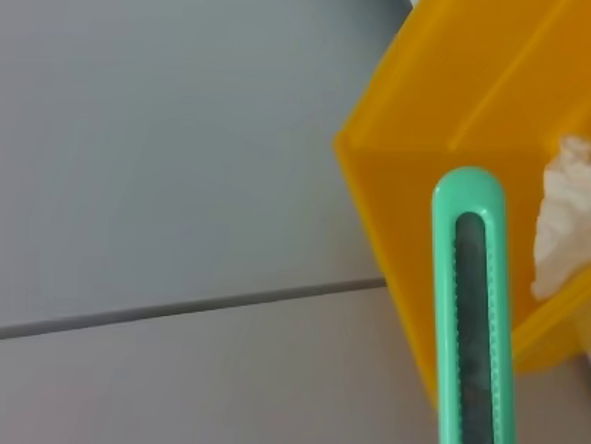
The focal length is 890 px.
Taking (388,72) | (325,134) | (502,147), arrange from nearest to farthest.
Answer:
(388,72) < (502,147) < (325,134)

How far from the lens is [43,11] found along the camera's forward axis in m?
0.54

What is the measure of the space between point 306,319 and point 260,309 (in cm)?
2.3

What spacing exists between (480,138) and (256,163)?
12.6 centimetres

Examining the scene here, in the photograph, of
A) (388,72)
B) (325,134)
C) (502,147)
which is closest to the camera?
(388,72)

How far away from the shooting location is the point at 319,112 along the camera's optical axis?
0.55 meters

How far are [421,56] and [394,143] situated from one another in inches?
2.51

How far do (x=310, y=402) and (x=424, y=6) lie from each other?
0.603 feet

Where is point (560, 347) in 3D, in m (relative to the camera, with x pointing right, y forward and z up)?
(0.107, 0.370, -0.051)

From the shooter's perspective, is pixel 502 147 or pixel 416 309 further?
pixel 502 147

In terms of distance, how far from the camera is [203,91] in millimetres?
529

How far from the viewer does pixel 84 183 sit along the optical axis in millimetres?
458

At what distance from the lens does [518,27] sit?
14.94 inches

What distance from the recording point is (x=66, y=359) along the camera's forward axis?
39.3cm

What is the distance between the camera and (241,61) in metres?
0.56

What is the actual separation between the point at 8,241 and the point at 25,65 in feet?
0.42

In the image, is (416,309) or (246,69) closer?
(416,309)

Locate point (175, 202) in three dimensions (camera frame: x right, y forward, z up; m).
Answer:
(-0.063, 0.467, 0.010)

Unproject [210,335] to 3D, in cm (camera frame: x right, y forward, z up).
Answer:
(-4.0, 42.1, -5.4)

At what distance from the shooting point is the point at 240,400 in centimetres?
40.5

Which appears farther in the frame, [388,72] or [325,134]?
[325,134]

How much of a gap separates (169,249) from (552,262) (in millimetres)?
182

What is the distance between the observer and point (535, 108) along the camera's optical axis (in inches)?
17.25
